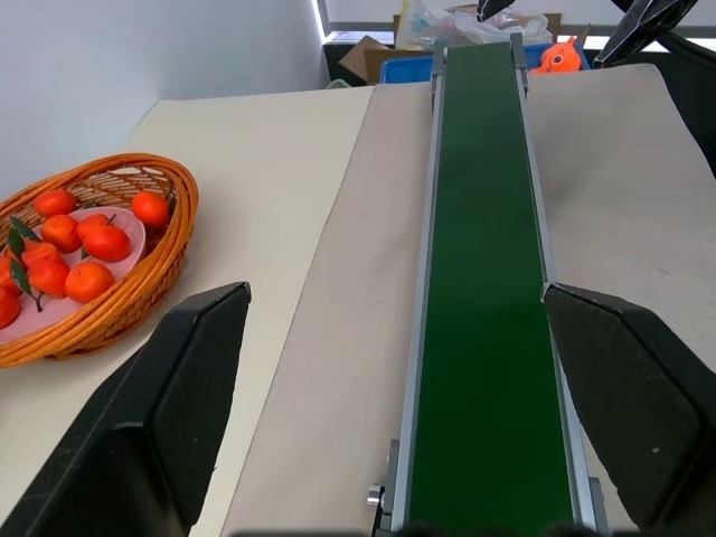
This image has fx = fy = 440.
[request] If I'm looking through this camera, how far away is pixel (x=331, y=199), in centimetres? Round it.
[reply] 47
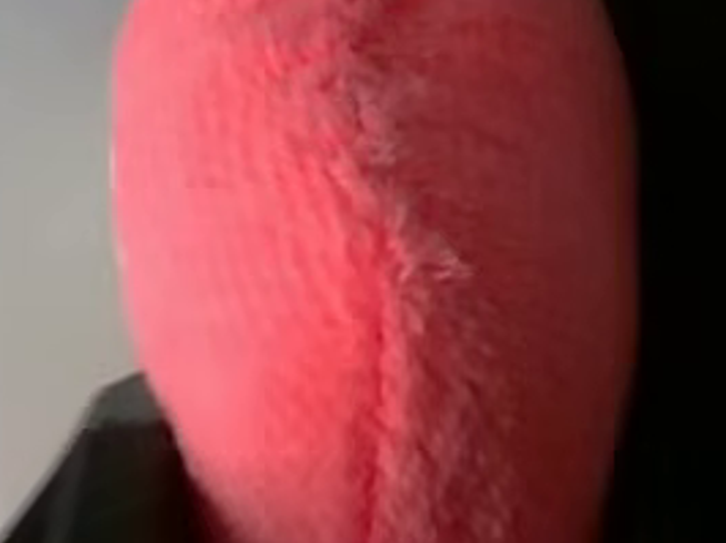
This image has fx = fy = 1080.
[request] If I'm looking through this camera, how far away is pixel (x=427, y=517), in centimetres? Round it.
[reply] 6
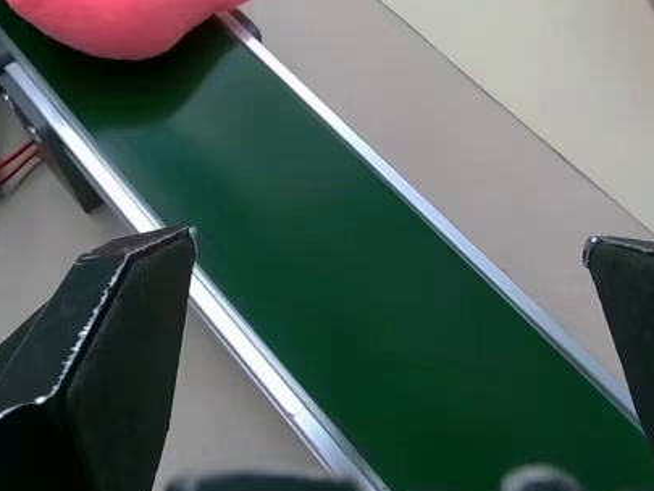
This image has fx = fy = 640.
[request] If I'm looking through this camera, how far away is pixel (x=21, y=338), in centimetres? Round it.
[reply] 7
